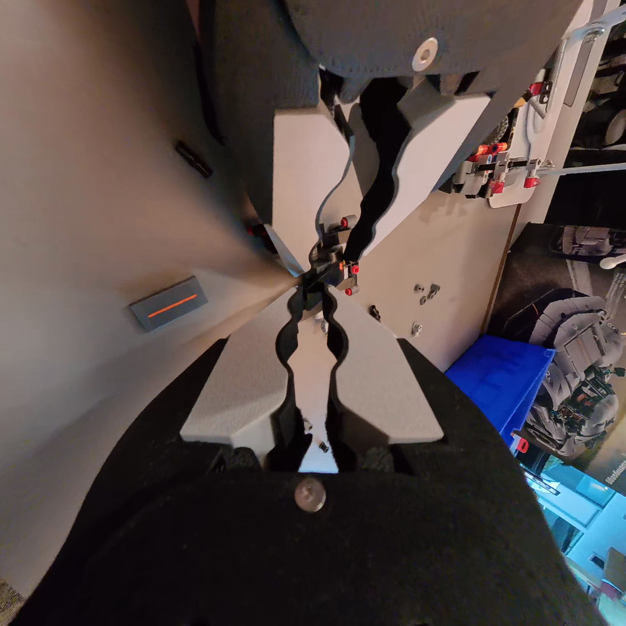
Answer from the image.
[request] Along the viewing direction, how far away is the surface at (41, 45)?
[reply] 8.3 cm
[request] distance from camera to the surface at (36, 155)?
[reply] 9.0 cm
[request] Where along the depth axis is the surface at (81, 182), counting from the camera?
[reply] 9.9 cm
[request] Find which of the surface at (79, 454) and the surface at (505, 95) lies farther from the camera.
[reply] the surface at (79, 454)
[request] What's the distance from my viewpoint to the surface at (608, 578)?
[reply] 422.9 cm
